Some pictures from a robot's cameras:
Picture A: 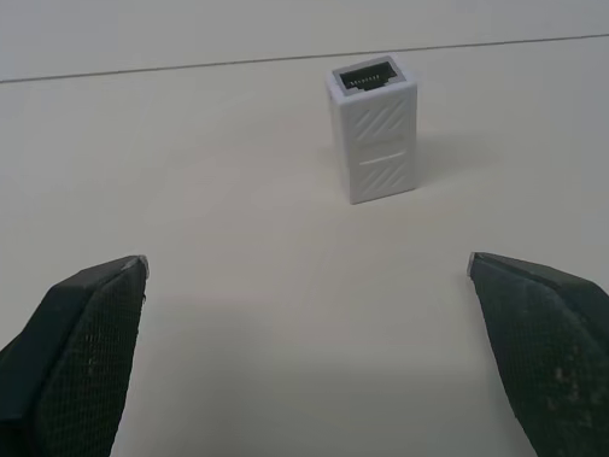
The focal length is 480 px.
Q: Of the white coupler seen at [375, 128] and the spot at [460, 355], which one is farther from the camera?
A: The white coupler seen at [375, 128].
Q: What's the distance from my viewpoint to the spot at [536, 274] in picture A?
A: 83 millimetres.
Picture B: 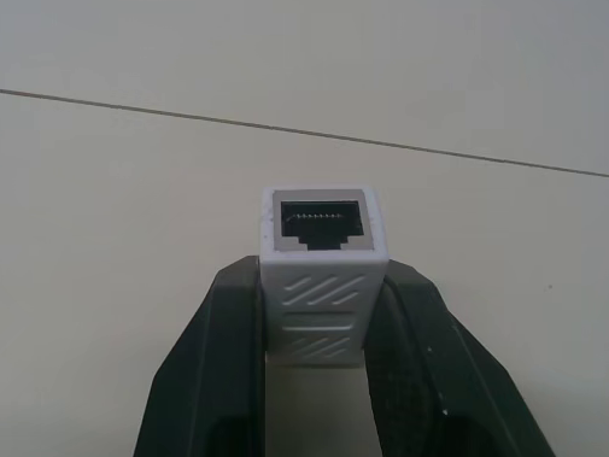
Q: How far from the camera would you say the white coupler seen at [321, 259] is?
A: 76 millimetres.
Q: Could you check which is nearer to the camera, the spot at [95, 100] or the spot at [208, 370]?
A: The spot at [208, 370].
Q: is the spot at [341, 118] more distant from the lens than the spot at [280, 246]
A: Yes.
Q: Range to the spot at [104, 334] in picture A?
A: 73 millimetres.
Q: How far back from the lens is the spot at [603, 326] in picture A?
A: 68 millimetres.
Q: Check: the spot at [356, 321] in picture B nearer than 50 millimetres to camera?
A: No.
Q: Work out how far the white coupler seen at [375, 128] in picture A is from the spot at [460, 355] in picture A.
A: 63 millimetres.
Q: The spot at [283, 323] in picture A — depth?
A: 121 millimetres.
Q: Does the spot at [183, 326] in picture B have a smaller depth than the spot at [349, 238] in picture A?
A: Yes.
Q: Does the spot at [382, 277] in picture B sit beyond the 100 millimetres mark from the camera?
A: No.
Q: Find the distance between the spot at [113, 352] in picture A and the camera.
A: 77 millimetres.
